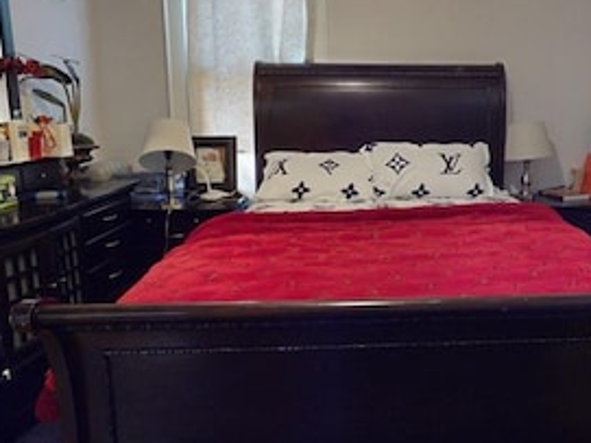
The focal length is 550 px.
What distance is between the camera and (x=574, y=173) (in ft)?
11.1

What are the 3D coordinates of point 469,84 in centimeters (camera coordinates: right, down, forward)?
(111, -87, 326)

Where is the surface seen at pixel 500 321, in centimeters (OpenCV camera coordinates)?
(48, 23, 121)

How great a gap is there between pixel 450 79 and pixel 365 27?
646 mm

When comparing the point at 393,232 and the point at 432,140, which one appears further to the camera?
the point at 432,140

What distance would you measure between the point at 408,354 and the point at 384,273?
555 millimetres

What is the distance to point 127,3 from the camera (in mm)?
3567

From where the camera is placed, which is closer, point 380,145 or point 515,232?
point 515,232

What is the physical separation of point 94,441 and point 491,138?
2739 millimetres

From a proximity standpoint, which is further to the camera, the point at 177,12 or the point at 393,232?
the point at 177,12

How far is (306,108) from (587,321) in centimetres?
244

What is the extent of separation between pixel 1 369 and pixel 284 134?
187 centimetres

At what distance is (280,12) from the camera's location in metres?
3.40

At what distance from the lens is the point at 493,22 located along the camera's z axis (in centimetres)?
329

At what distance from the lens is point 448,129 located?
10.8 feet

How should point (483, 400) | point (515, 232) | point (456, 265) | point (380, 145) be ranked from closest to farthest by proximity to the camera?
point (483, 400), point (456, 265), point (515, 232), point (380, 145)

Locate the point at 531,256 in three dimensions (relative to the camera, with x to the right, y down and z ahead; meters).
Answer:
(0.86, 0.13, 1.87)

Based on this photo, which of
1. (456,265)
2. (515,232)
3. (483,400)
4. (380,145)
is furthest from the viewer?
(380,145)

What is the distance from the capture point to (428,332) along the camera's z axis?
1254 mm

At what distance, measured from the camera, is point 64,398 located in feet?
4.47

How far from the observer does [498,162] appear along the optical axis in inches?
131

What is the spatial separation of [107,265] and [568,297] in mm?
2501

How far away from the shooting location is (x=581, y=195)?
3152mm
